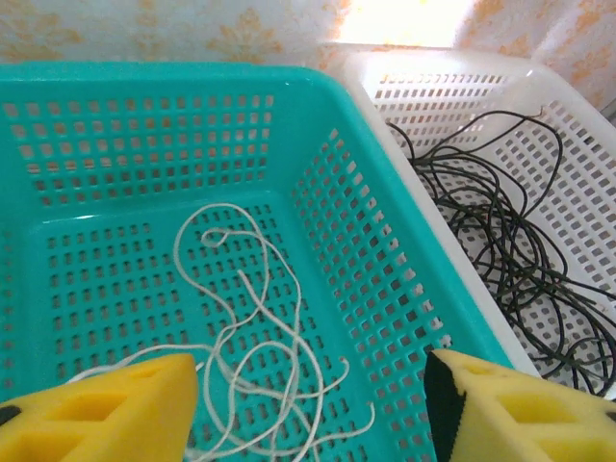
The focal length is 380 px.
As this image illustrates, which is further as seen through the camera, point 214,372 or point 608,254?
point 608,254

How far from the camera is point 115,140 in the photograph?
251mm

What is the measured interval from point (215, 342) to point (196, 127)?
0.150m

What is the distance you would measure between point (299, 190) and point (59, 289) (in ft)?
0.606

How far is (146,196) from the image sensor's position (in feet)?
0.950

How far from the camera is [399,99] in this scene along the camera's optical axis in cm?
35.2

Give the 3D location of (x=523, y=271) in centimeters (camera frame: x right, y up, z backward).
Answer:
(19.7, -3.6, -33.8)

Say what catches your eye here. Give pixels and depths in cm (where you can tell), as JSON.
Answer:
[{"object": "white cables", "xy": [252, 318]}, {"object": "teal basket", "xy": [155, 124], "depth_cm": 25.6}]

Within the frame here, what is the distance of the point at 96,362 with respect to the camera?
0.755 ft

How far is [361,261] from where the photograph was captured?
0.844 ft

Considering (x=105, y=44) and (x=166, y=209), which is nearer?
(x=105, y=44)

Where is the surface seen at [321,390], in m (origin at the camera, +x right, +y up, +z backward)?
(0.012, -0.103, -0.246)

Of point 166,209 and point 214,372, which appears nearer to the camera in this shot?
point 214,372

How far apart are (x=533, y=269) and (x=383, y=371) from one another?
186 mm

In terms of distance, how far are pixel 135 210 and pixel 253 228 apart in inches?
3.61

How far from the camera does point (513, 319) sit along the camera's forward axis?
30.8 cm

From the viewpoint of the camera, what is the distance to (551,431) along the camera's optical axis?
5.8 centimetres

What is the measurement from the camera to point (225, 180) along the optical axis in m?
0.313
